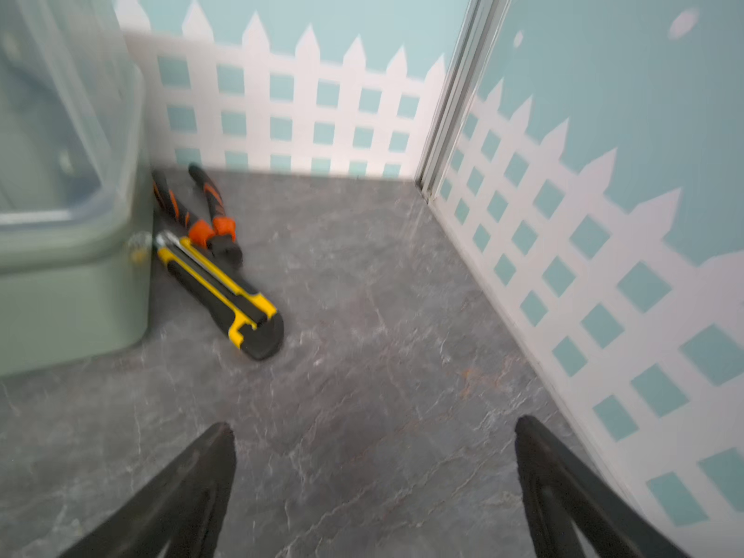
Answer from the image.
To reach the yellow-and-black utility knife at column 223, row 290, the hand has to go left.
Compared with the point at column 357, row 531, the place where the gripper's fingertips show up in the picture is higher.
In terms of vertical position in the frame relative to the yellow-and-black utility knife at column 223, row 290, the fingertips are further down.
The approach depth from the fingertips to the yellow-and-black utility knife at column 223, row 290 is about 0.16 m.
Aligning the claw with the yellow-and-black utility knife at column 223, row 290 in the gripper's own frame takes 0.12 m to the left and 0.04 m down.
